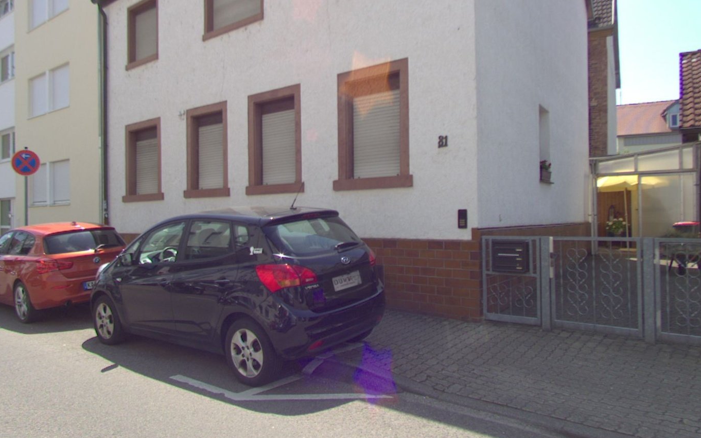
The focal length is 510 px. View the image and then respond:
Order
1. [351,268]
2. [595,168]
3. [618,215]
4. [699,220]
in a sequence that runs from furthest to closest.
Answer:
[618,215] > [595,168] > [699,220] > [351,268]

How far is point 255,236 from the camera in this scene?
16.9ft

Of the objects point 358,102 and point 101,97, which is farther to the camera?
point 101,97

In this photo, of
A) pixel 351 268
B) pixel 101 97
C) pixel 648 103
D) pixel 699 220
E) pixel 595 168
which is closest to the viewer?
pixel 351 268

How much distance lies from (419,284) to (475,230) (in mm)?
1110

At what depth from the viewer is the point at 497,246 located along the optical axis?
22.1ft

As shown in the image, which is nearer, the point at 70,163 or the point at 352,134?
the point at 352,134

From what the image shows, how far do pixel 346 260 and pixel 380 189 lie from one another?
303cm

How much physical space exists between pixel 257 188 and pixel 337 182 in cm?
187

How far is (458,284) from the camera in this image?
703 cm

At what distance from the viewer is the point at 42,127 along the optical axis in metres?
15.1

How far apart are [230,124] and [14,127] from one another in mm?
11431

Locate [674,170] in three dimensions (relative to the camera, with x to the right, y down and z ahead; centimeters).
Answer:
(848, -126, 1419)

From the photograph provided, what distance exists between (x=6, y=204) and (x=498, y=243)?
60.5 feet

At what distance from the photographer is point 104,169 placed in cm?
1250

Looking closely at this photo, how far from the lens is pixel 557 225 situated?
430 inches

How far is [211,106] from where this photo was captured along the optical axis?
10.1 meters

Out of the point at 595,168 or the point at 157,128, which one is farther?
the point at 595,168

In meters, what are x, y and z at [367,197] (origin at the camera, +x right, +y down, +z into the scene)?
(0.25, -0.33, 7.96)

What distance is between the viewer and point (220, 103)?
9981 mm

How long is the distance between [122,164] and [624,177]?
13515 mm

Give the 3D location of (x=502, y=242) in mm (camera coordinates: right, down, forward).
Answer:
(1948, 292, 6808)

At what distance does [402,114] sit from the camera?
7.60m
